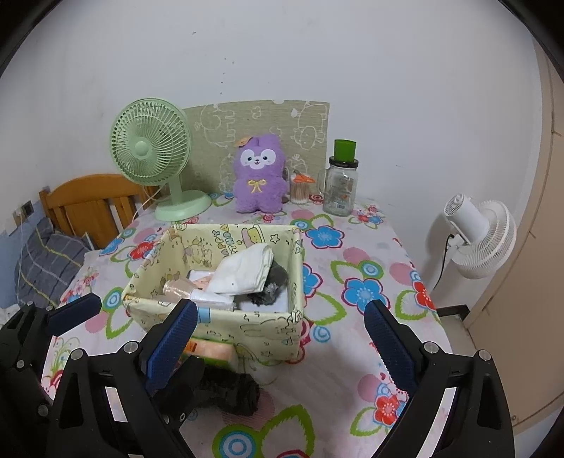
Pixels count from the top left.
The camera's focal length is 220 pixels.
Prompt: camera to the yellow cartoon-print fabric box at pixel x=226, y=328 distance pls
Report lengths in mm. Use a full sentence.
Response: The camera is separated from the yellow cartoon-print fabric box at pixel x=226, y=328 by 190 mm.

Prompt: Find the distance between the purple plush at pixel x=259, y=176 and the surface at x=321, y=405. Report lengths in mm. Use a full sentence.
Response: In the real scene, the purple plush at pixel x=259, y=176 and the surface at x=321, y=405 are separated by 479 mm, point to point.

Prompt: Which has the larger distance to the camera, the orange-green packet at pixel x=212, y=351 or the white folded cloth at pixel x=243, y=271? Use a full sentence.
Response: Checking the orange-green packet at pixel x=212, y=351 against the white folded cloth at pixel x=243, y=271, the farther from the camera turns out to be the white folded cloth.

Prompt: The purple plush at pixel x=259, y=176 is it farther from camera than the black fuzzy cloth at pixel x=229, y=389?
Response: yes

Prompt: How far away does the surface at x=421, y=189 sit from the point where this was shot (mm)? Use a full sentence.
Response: From the viewpoint of this photo, the surface at x=421, y=189 is 609 mm away.

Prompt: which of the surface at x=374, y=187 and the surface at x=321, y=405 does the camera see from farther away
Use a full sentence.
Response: Looking at the surface at x=374, y=187 and the surface at x=321, y=405, the one further back is the surface at x=374, y=187.

